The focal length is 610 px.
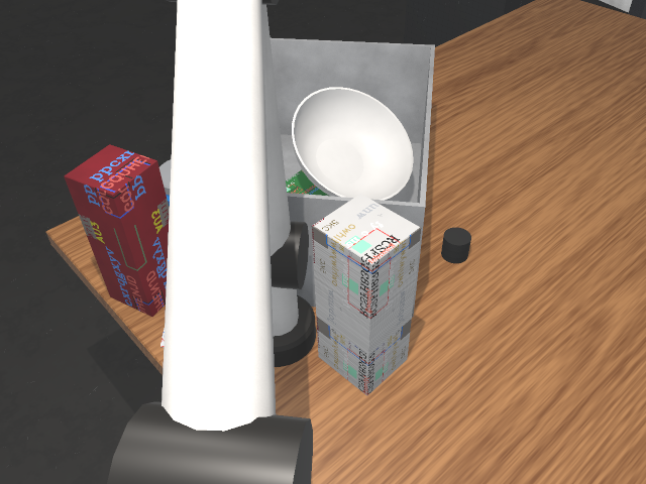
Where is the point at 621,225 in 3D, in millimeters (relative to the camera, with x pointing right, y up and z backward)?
(413, 23, -846)

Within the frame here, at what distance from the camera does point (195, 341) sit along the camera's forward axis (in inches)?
10.75

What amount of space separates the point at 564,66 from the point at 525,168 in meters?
0.38

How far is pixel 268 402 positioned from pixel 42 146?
7.049ft

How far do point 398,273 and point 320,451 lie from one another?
198mm

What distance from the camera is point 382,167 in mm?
873

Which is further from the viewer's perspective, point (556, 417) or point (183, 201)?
point (556, 417)

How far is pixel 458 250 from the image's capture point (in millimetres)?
783

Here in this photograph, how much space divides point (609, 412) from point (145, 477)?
1.767ft

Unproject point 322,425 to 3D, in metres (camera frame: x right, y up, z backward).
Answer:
(-0.001, -0.189, -0.629)

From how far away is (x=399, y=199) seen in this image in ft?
2.94

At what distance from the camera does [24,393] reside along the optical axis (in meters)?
1.39

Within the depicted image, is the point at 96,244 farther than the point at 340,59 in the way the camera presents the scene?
No

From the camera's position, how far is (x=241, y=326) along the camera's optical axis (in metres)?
0.28

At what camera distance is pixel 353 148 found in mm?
881

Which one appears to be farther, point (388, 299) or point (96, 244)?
point (96, 244)

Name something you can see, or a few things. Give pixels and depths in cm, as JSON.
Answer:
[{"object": "bowl", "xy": [351, 144], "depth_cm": 88.2}, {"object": "cylinder", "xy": [455, 245], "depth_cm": 77.8}, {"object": "box", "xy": [125, 224], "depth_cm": 64.8}]

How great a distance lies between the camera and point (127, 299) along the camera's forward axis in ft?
2.46
